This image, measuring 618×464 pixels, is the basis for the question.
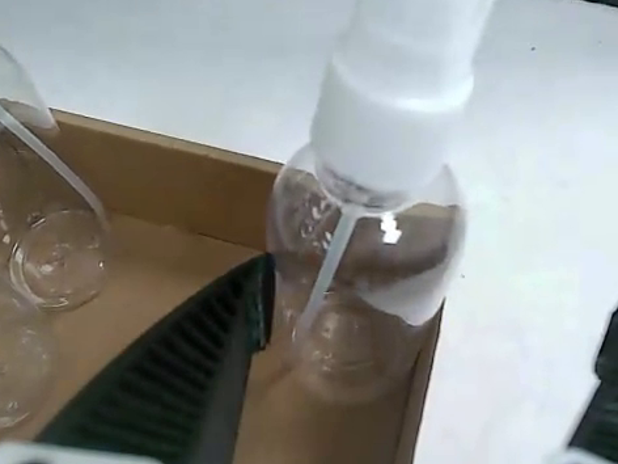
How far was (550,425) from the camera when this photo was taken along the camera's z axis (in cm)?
18.8

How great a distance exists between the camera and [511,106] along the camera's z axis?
0.260 m

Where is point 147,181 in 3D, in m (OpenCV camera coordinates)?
(-0.055, -0.017, 0.201)

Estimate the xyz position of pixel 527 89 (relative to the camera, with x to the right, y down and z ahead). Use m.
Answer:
(0.099, -0.065, 0.265)

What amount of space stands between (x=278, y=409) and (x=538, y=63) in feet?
0.648

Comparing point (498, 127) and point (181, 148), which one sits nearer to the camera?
point (181, 148)

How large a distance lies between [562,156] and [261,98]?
13.3cm

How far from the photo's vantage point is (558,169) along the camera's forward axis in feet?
0.790

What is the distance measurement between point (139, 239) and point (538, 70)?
19.4cm

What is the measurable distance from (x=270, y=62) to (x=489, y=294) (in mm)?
149

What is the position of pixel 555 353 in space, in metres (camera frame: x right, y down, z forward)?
(0.083, 0.041, 0.200)

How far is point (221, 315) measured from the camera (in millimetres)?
112

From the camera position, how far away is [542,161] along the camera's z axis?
243mm

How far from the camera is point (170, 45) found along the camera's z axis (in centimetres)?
28.8

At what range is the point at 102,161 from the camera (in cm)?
19.9

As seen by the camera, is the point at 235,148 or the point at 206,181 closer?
the point at 206,181

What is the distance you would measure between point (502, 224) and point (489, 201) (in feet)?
0.038

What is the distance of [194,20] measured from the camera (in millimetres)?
297

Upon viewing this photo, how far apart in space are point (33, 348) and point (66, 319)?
0.014 meters

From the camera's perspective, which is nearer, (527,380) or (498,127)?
(527,380)

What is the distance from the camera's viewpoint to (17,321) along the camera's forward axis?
206mm
